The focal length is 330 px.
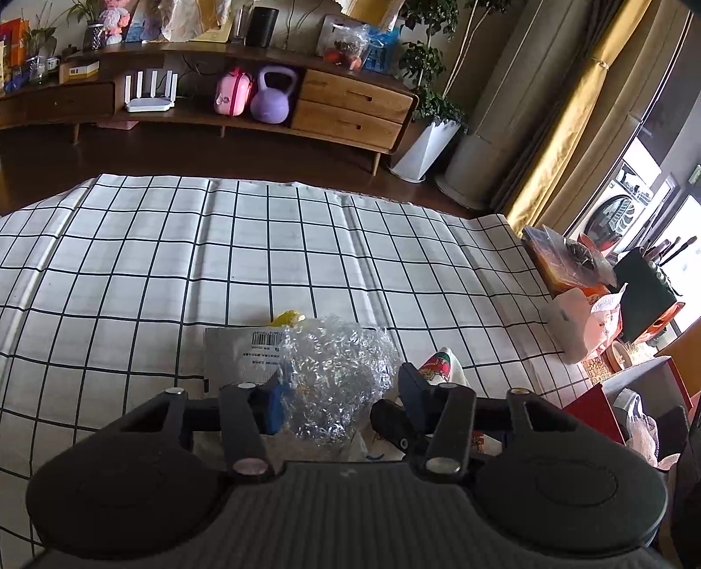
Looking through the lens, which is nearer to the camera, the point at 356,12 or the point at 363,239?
the point at 363,239

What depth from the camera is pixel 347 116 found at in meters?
1.314

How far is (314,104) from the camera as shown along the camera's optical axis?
124.9 cm

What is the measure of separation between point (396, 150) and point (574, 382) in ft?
4.610

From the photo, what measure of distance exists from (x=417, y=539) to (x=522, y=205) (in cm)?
172.1

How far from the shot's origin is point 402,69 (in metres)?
1.392

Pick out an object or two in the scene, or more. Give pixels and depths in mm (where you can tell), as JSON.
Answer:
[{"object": "yellow curtain", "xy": [565, 113], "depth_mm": 1094}, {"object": "window", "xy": [649, 183]}, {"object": "checked cloth", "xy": [263, 244], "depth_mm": 328}, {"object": "bubble wrap", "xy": [338, 377]}]

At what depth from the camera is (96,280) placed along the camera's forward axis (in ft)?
0.761

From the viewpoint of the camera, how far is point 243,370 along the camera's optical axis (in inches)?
7.73

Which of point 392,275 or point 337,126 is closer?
point 392,275

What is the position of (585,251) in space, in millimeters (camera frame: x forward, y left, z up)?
(469, -425, 71)

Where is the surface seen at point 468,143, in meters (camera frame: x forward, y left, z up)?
(1.543, -0.648, 0.792)

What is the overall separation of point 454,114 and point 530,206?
601mm

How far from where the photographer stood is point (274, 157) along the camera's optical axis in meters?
1.426

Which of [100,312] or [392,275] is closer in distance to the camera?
[100,312]

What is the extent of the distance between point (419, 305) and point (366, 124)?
1.283 m

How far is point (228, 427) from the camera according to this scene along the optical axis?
0.072 meters

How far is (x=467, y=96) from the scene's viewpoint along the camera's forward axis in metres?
1.436
